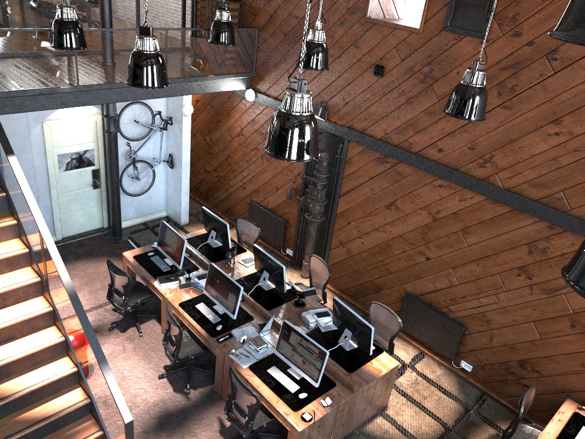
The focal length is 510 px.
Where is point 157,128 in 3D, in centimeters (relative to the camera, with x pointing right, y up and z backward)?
(-250, 169, -939)

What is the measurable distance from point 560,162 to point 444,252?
1.99 m

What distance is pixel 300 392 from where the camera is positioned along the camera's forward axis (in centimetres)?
578

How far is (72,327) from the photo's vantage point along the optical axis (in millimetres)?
5041

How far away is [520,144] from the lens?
235 inches

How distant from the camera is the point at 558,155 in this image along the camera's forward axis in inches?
225

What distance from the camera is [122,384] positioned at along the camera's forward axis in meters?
6.51

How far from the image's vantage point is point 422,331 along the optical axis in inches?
300

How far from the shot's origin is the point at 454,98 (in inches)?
206

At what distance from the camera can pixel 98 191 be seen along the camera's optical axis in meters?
9.49

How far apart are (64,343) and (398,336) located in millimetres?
4917

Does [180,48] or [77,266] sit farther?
[77,266]

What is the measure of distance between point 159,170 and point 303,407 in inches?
239

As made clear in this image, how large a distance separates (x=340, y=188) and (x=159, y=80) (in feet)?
12.7

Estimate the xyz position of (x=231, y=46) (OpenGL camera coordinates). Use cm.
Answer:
(-102, 288, -840)

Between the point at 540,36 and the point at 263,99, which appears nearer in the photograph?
the point at 540,36

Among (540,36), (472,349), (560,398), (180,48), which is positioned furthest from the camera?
(180,48)

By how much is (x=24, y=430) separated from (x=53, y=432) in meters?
0.34

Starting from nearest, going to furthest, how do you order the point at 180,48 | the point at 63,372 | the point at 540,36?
the point at 63,372 < the point at 540,36 < the point at 180,48

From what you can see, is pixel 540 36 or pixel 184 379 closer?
pixel 540 36

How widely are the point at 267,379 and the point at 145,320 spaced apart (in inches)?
103

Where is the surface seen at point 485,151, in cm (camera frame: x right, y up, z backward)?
(240, 84, -631)

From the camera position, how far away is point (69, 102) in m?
7.02
